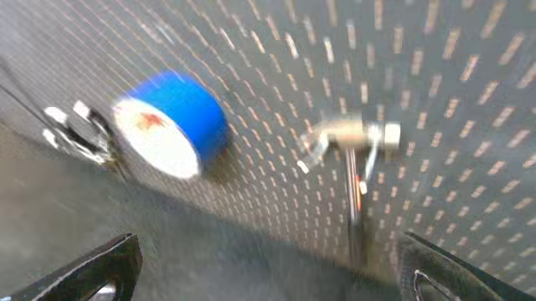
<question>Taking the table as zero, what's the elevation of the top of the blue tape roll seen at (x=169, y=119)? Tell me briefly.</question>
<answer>It reaches 23.2 cm.</answer>
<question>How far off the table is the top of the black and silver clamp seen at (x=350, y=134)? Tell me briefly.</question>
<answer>It reaches 22.4 cm.</answer>
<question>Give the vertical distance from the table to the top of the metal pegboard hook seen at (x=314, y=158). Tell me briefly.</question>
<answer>Its top is 20.4 cm up.</answer>
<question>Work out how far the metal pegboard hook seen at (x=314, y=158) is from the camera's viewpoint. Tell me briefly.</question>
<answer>Roughly 22.7 cm.</answer>
